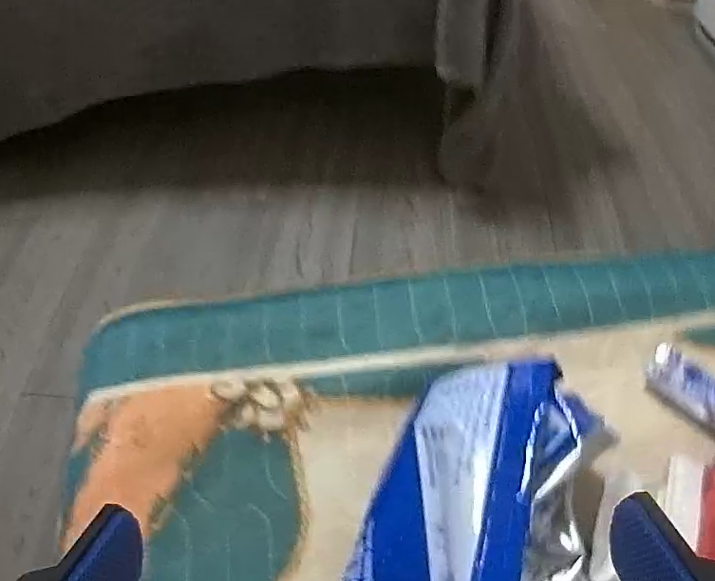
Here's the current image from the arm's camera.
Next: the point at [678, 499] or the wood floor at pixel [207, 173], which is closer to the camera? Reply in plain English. Pretty sure it's the point at [678, 499].
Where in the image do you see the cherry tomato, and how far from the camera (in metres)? I can't find the cherry tomato in this picture.
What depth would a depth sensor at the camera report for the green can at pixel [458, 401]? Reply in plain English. I can't see the green can here.
